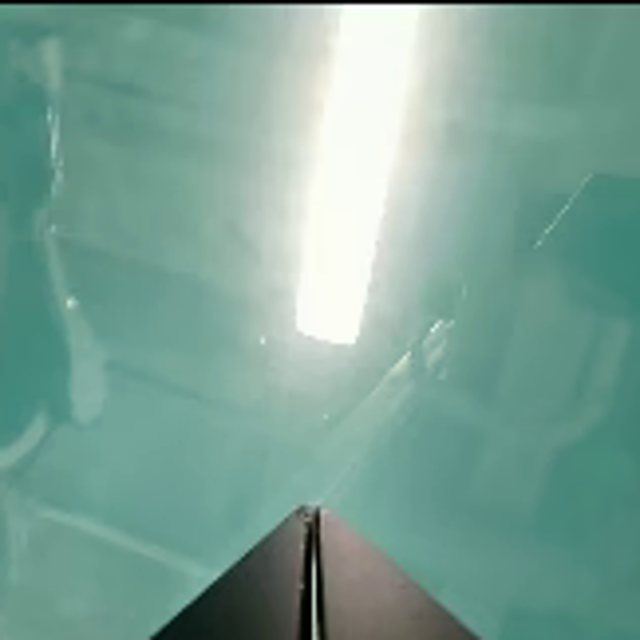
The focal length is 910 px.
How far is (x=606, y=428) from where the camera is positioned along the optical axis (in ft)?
0.872

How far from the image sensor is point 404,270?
0.889ft

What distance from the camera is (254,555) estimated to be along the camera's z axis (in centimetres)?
13.9

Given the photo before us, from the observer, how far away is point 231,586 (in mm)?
127

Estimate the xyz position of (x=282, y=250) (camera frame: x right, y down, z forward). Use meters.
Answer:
(-0.012, -0.021, 0.283)

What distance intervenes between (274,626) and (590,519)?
18.2 centimetres

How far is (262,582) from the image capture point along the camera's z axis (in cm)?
12.9

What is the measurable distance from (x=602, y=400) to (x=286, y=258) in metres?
0.102

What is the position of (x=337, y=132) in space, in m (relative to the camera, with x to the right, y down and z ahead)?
(0.005, -0.054, 0.266)

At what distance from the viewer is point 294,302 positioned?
0.287 meters

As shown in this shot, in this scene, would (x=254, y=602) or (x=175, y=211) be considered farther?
(x=175, y=211)

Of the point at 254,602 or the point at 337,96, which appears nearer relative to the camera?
the point at 254,602

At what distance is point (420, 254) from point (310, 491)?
9.3cm

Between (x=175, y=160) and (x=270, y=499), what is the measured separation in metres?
0.120

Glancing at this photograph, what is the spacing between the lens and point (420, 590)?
0.412 feet

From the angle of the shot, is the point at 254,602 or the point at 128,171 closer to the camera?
the point at 254,602

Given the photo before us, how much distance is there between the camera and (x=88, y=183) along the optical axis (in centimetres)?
30.0

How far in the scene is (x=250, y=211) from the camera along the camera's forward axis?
0.283m

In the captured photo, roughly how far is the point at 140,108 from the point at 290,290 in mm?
74

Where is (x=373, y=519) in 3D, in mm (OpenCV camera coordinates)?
(18, 67, 302)
